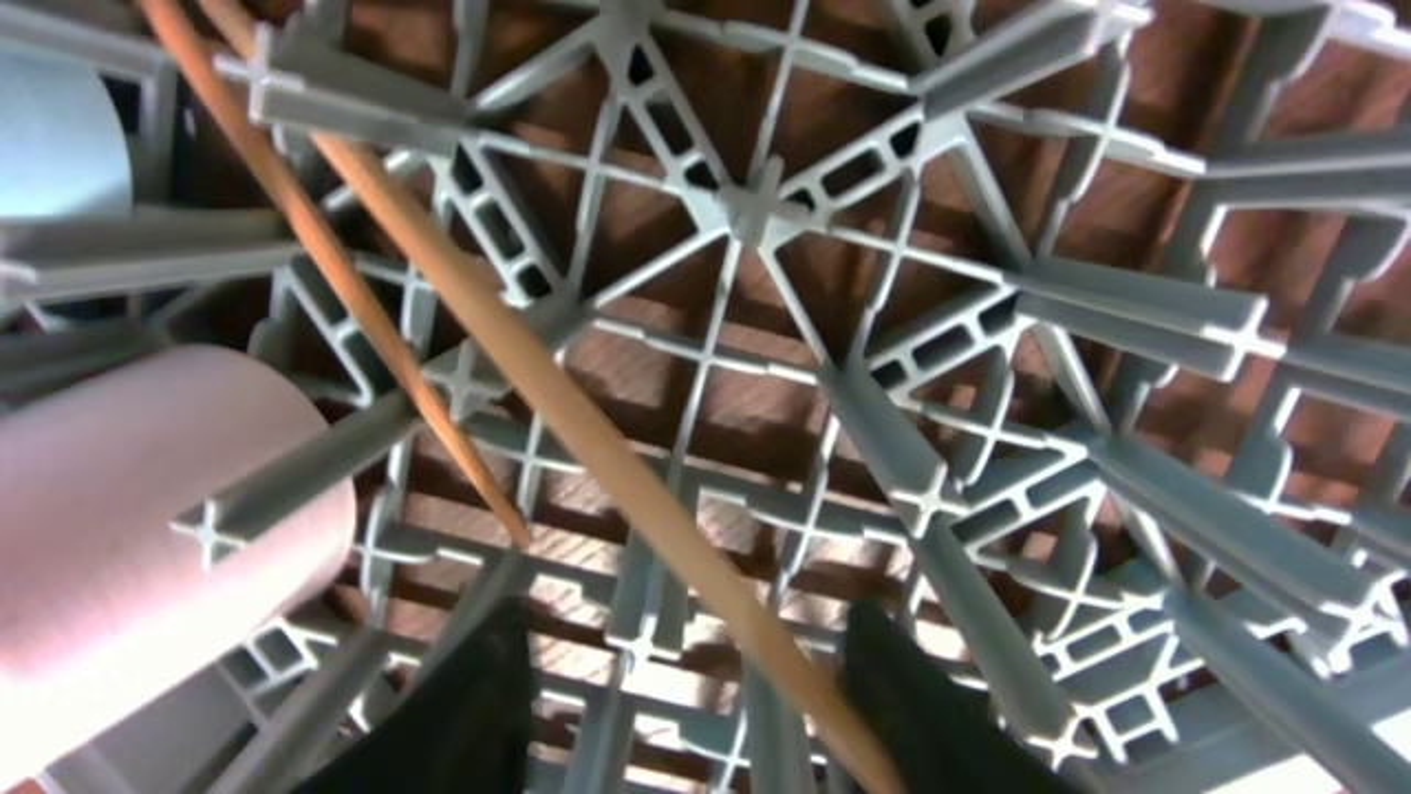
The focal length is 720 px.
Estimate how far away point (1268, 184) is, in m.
0.153
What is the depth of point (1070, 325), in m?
0.151
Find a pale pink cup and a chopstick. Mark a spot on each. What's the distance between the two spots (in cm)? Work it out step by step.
Pale pink cup: at (120, 618), depth: about 12.8 cm
Chopstick: at (512, 345), depth: about 10.3 cm
Difference in the image plane: about 9.1 cm
Depth difference = 12.8 - 10.3 = 2.5 cm
Distance = sqrt(difference in the image plane^2 + depth difference^2) = sqrt(9.1^2 + 2.5^2) = 9.4 cm
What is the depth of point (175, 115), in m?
0.181
